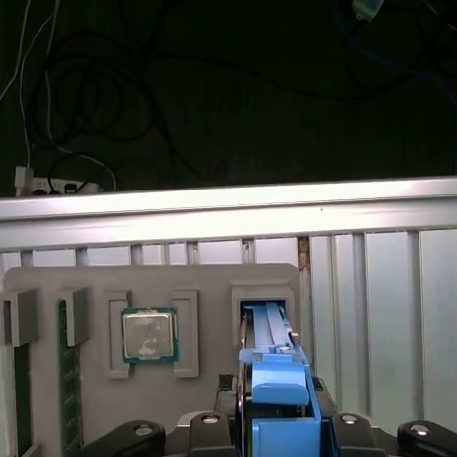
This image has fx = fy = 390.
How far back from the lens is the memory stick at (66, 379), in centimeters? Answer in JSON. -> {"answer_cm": 25.7}
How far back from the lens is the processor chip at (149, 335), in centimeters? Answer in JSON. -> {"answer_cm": 26.2}
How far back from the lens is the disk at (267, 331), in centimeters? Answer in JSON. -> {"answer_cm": 17.9}
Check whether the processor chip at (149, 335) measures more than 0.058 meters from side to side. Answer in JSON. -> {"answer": false}
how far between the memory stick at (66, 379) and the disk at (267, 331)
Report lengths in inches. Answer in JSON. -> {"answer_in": 6.3}
